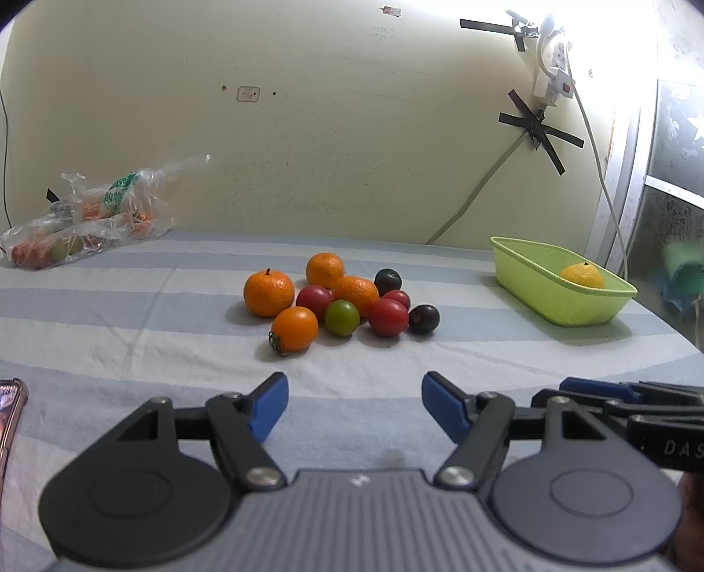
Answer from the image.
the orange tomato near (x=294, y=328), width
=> About 3.3 centimetres across.
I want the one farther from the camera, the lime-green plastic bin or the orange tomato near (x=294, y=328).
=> Farther: the lime-green plastic bin
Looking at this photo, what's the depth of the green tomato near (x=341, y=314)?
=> Roughly 23.1 centimetres from the viewpoint.
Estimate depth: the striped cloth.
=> I'd estimate 18.9 centimetres.
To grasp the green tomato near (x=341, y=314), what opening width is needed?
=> roughly 2.5 centimetres
